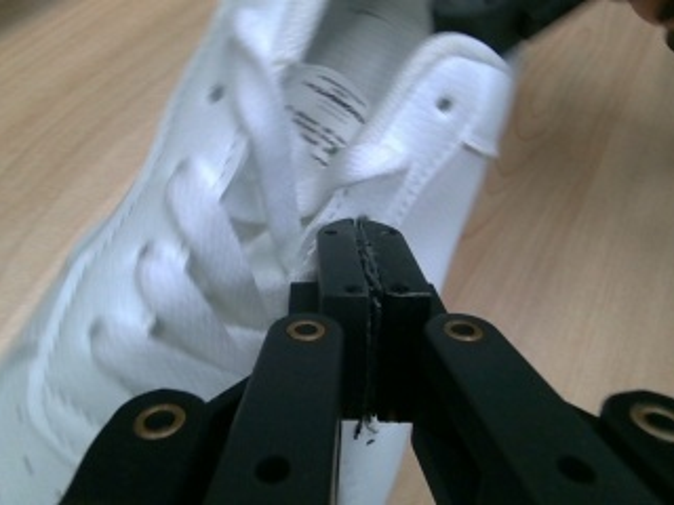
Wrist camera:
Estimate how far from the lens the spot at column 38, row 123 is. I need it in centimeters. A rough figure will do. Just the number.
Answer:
15
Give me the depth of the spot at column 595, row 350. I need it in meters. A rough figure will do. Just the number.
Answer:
0.21
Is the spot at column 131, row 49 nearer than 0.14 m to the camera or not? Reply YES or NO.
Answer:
NO
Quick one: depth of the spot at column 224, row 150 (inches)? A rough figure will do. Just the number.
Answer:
4
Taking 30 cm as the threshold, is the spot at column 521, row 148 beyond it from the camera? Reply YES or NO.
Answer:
NO
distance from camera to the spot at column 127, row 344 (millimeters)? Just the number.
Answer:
99
